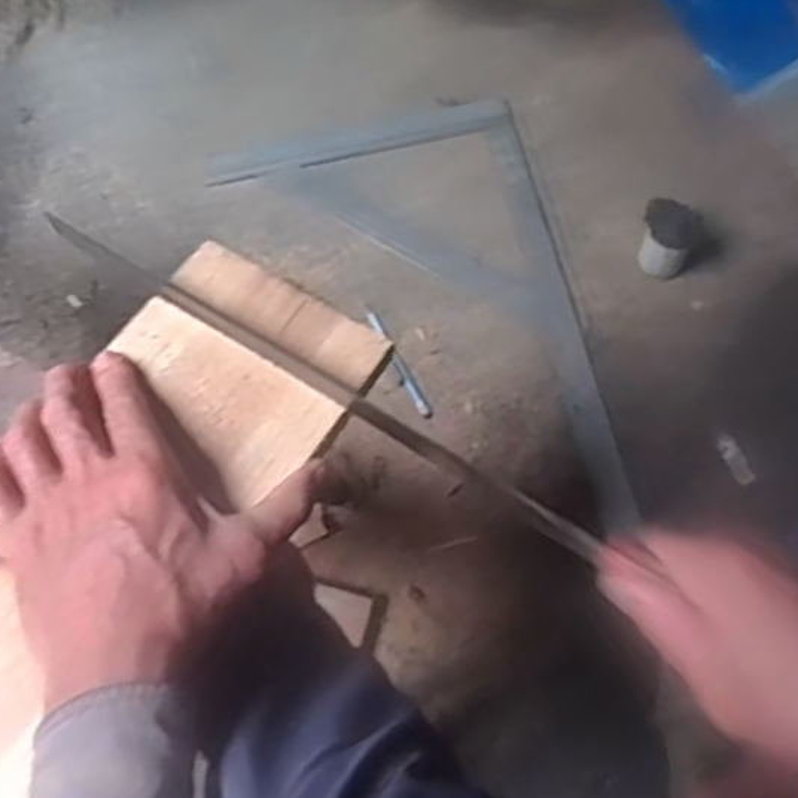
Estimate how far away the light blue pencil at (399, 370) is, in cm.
99.0
